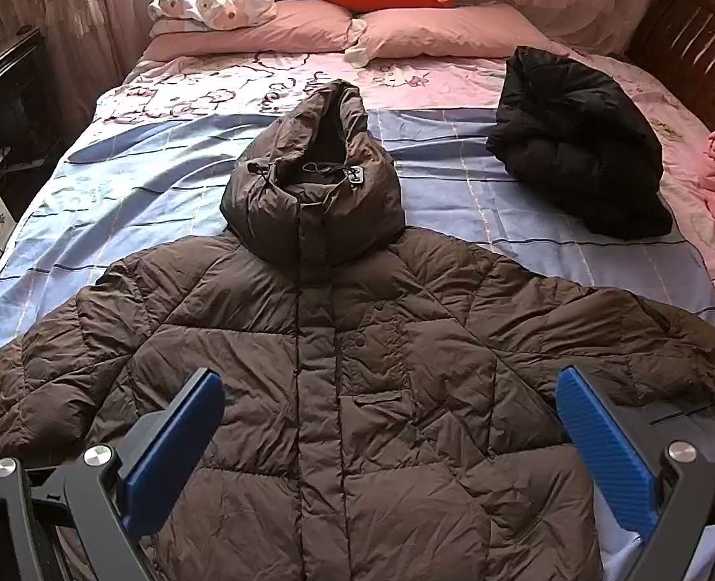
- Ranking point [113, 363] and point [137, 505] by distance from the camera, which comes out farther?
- point [113, 363]
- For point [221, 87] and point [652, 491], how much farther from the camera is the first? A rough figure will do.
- ~834 mm
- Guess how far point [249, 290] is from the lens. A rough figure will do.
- ~510 mm
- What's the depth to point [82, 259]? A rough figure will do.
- ~560 mm
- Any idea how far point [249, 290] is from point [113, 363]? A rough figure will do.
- ~206 mm
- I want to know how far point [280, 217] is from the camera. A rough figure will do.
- ~515 mm
